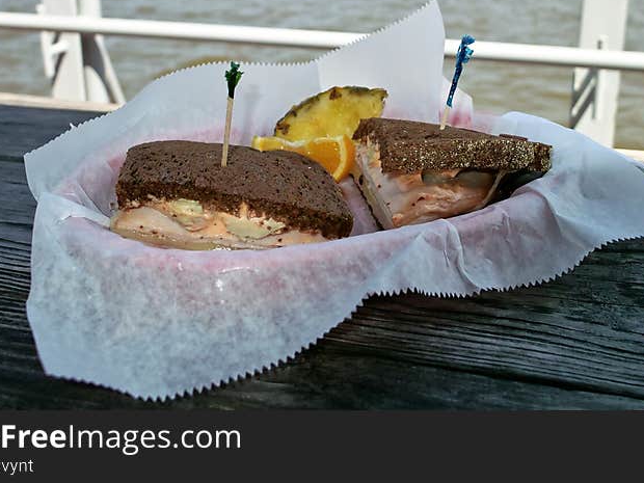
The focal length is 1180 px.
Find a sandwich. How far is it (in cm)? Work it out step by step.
Position in the image: (225, 198)
Opposite edges: (117, 190), (348, 207)
Span in the image = √((348 - 117)² + (207 - 190)²) = 232 px
Real span ≈ 11.3 cm
Distance from the camera = focal length × real span / span in the image = 1180 × 11.3 / 232 = 57.5 cm
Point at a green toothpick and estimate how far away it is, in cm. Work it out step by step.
Position in the image: (230, 106)
Opposite edges: (223, 165), (235, 62)
Span in the image = √((235 - 223)² + (165 - 62)²) = 104 px
Real span ≈ 5.2 cm
Distance from the camera = focal length × real span / span in the image = 1180 × 5.2 / 104 = 59.0 cm
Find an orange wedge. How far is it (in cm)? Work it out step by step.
Position in the image: (316, 151)
Opposite edges: (253, 139), (354, 159)
Span in the image = √((354 - 253)² + (159 - 139)²) = 103 px
Real span ≈ 5.9 cm
Distance from the camera = focal length × real span / span in the image = 1180 × 5.9 / 103 = 67.6 cm
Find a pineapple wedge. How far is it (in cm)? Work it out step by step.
Position in the image: (330, 112)
Opposite edges: (274, 131), (385, 95)
Span in the image = √((385 - 274)² + (131 - 95)²) = 117 px
Real span ≈ 6.9 cm
Distance from the camera = focal length × real span / span in the image = 1180 × 6.9 / 117 = 69.6 cm
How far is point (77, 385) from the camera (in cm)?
49.2
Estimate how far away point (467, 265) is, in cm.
56.4
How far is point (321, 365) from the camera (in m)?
0.513
